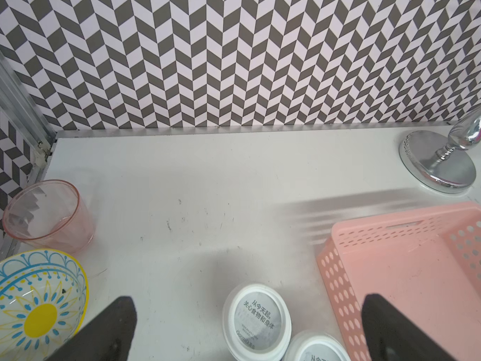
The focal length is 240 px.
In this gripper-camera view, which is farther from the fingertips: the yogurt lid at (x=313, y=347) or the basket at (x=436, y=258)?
The basket.
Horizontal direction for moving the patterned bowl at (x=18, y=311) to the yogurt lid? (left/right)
Right.
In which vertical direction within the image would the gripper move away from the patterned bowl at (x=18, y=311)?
Up.
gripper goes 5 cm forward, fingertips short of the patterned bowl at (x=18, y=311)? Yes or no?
Yes.
